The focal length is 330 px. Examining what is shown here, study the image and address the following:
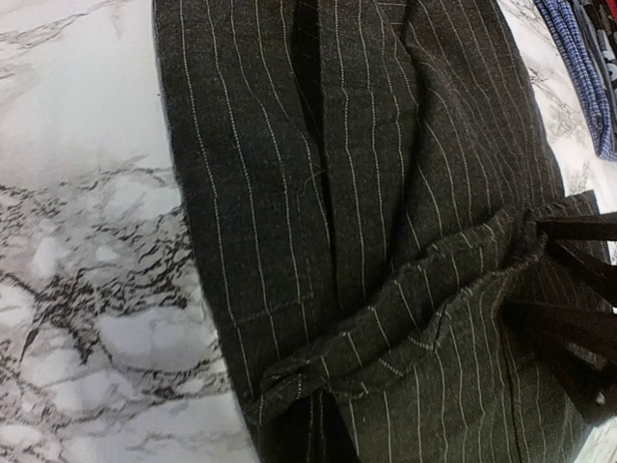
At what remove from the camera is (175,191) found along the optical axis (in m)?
0.106

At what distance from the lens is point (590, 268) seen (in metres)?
0.137

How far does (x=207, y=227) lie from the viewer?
0.107 m

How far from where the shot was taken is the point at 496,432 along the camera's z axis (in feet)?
0.385

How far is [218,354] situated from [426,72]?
0.154 metres

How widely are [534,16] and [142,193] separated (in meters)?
0.402

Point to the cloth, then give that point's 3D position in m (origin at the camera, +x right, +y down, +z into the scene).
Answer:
(289, 381), at (-0.008, 0.048, 0.103)

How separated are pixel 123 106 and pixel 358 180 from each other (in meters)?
0.095

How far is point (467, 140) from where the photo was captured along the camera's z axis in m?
0.139

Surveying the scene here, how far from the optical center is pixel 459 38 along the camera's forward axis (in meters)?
0.158

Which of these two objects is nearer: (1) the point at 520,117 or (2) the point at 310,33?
(2) the point at 310,33

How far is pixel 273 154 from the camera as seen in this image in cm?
11.6

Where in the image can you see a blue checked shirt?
[578, 58]

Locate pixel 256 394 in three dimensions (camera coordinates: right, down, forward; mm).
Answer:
(-20, 55, 105)

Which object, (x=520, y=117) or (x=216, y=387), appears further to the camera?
(x=520, y=117)

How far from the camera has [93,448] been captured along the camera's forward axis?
8.2 cm

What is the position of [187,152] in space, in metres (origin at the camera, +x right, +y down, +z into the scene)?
(-0.045, -0.030, 0.107)

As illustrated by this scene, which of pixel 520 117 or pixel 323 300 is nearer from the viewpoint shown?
pixel 323 300

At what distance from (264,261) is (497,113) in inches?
6.29
